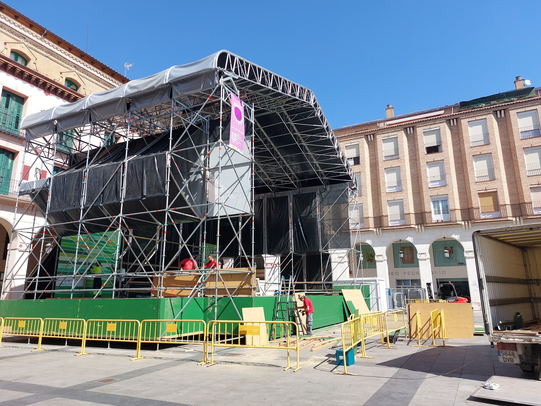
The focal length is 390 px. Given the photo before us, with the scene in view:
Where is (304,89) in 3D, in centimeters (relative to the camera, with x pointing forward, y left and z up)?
(1886, -165, 545)

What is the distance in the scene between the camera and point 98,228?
1880 cm

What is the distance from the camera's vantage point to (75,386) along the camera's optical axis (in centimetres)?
732

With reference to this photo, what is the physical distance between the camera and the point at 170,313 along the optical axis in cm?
1278

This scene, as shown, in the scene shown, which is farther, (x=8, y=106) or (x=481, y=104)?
(x=481, y=104)

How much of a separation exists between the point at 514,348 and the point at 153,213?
1308 centimetres

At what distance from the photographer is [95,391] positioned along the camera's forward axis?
6910 mm

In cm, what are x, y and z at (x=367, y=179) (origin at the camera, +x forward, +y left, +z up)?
(3788, -940, 228)

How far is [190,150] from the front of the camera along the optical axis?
16188 millimetres

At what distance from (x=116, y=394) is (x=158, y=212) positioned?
32.6 feet

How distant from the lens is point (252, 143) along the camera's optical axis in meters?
16.7

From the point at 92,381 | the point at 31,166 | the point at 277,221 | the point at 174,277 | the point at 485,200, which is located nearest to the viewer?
the point at 92,381

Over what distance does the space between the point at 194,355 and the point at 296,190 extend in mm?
17977

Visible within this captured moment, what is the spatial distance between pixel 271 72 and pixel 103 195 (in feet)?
29.8

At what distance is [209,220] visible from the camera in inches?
643

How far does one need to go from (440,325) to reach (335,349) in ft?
13.1

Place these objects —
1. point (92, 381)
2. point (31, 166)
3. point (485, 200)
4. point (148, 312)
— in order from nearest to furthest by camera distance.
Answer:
point (92, 381), point (148, 312), point (31, 166), point (485, 200)

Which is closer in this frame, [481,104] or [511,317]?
[511,317]

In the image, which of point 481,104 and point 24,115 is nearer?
point 24,115

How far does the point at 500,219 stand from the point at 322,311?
21611 millimetres

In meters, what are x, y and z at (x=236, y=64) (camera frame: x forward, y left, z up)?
(15.55, 1.35, 5.52)

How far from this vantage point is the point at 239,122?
50.9ft

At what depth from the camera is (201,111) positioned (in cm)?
1752
